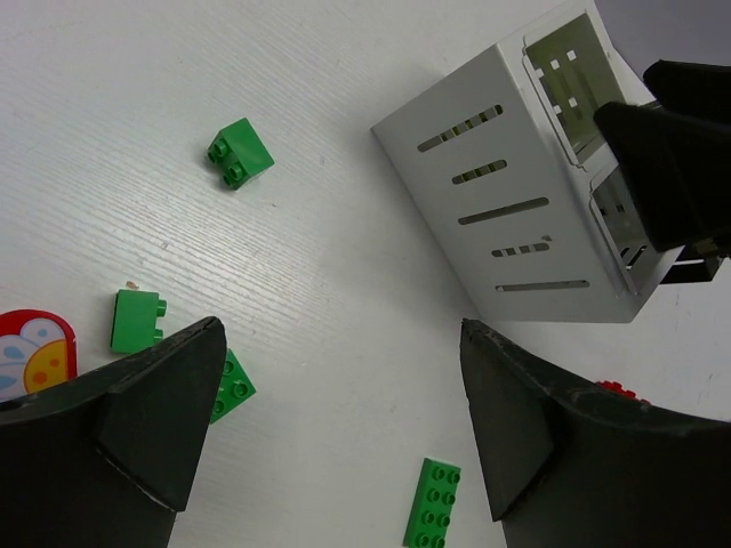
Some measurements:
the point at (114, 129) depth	10 inches
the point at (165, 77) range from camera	11 inches
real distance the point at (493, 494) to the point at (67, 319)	9 inches
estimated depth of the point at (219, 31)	12 inches
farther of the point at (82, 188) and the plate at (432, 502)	the plate at (432, 502)
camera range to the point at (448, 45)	16 inches
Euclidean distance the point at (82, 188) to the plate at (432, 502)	12 inches
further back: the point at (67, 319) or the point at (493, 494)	the point at (67, 319)
